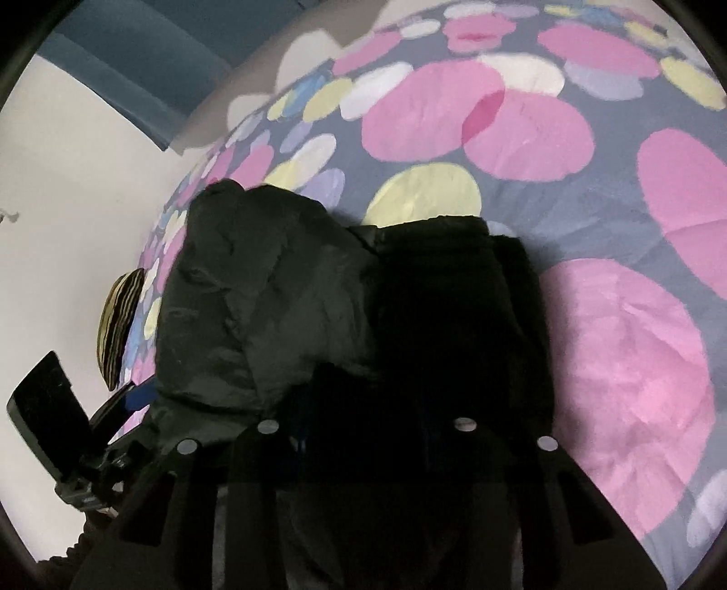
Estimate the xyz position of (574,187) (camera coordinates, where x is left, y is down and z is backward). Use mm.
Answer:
(-125, -70, -123)

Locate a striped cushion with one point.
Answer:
(121,327)

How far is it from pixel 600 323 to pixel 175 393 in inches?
10.02

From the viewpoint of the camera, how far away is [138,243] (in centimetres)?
100.1

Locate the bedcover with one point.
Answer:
[626, 363]

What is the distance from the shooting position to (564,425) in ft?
0.310

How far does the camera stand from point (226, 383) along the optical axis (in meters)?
0.152

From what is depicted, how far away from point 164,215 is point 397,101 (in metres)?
0.872

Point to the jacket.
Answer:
[291, 312]

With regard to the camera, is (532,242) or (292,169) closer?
(532,242)

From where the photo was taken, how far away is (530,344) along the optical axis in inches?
4.19

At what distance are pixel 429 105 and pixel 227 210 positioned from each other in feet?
0.682

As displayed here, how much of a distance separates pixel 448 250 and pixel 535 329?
2.28 inches

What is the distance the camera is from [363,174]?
9.14 inches

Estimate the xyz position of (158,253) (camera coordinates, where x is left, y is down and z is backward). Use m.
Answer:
(0.566, -0.139, -0.610)

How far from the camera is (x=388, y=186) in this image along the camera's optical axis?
209 millimetres

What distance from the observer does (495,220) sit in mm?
150

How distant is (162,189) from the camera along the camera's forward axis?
868 millimetres

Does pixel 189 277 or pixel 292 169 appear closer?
pixel 189 277

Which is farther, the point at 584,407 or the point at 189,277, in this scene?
the point at 189,277
